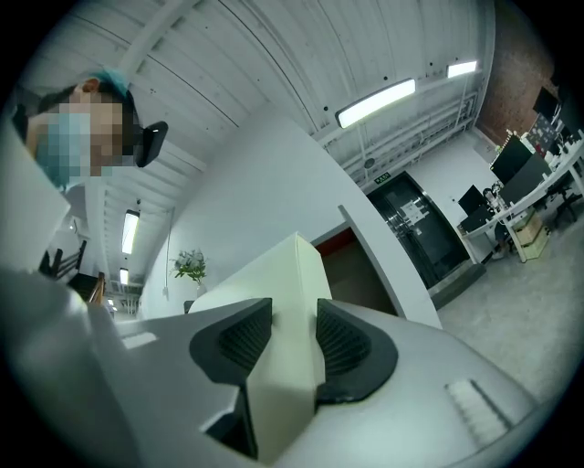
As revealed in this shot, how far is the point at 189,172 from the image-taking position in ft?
4.82

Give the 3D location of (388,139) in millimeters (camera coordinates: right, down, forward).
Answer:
(1633, -1608, 1850)

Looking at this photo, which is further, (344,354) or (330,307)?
(330,307)

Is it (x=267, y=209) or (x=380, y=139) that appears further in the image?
(x=380, y=139)

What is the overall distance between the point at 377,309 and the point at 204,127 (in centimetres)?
196.4

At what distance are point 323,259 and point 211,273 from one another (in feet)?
2.25

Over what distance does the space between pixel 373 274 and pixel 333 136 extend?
182.8 cm

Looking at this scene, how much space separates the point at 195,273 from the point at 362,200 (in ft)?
2.81

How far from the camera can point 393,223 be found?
8.747 ft

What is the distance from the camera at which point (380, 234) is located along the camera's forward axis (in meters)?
0.36

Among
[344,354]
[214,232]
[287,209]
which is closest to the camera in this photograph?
[344,354]

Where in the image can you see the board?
(283, 292)

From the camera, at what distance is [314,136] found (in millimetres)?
1612

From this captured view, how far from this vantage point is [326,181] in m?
0.50

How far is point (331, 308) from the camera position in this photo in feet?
0.26

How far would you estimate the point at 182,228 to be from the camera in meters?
1.26

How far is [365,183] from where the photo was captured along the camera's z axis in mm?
2668

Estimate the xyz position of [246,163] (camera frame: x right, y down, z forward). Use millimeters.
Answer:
(-325, -472, 860)
